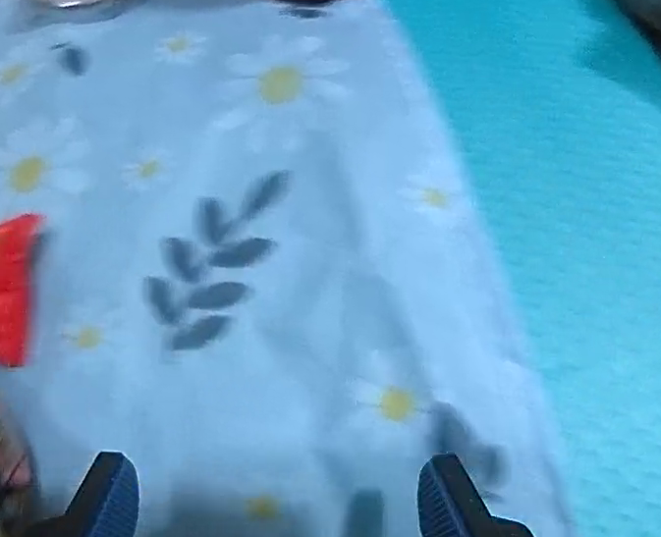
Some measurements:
How far away from the viewer does pixel column 604, row 266 sit? Reply in plain English. About 17.5 centimetres from the camera.
How far away from the viewer does pixel column 139, row 433 sit? Reply in plain English. About 17.3 centimetres from the camera.
How far away from the viewer does pixel column 545, row 192 sit? Reply in plain English. About 18.6 centimetres from the camera.
How far away from the viewer does pixel column 478, row 159 sit? Reply in plain English. About 19.4 centimetres from the camera.
